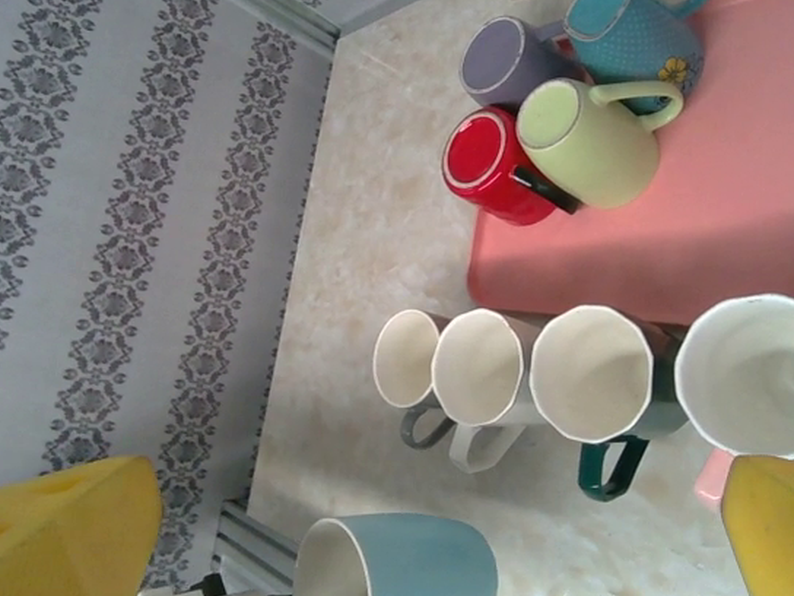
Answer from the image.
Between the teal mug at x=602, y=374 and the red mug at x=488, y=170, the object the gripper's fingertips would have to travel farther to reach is the red mug.
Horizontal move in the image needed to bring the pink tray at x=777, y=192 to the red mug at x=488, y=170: left.
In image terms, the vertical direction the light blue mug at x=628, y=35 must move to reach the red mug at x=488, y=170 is down.
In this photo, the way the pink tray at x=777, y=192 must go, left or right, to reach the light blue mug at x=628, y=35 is left.
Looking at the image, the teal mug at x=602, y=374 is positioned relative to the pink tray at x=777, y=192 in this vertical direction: down.
